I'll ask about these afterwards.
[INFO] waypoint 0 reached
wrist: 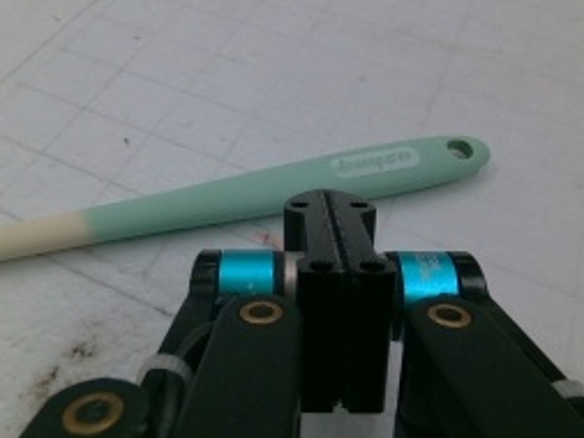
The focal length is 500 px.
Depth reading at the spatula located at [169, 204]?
Approx. 12.6 cm.
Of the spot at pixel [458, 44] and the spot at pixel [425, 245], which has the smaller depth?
The spot at pixel [425, 245].
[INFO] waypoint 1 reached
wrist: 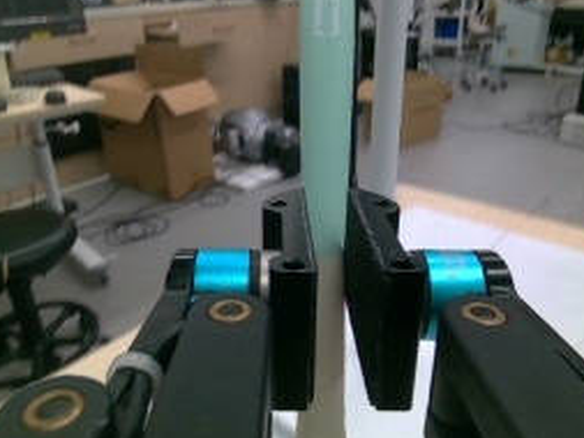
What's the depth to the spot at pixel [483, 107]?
Approx. 371.2 cm.
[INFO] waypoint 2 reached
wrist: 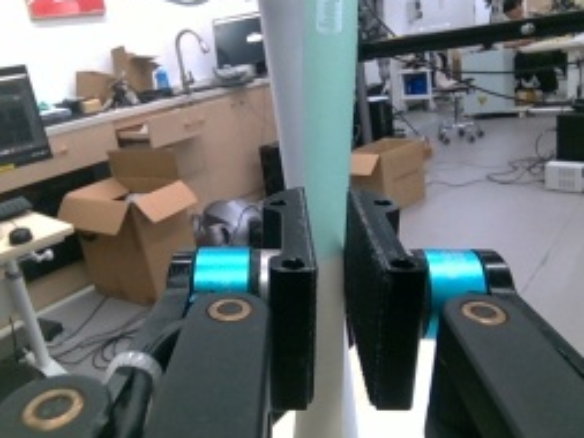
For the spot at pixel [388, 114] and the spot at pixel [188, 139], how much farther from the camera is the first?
Approx. 95.5 cm.
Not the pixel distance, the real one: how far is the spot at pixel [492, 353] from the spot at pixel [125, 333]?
Approx. 218.2 cm.
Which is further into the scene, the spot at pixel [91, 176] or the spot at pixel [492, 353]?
The spot at pixel [91, 176].
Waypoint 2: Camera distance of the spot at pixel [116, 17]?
Approx. 313.8 cm.
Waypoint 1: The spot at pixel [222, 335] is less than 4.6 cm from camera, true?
No.
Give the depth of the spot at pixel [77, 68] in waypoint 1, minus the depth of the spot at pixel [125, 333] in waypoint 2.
35.0 cm.
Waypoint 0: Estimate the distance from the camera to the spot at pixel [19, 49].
Approx. 16.5 cm.
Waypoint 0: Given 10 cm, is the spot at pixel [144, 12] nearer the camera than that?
No.
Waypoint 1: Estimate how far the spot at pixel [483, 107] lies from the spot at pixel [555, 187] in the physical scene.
Approx. 156.3 cm.
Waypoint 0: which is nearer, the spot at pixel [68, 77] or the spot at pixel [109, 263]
The spot at pixel [109, 263].
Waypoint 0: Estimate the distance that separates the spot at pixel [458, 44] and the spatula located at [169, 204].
Approx. 11.8 cm.
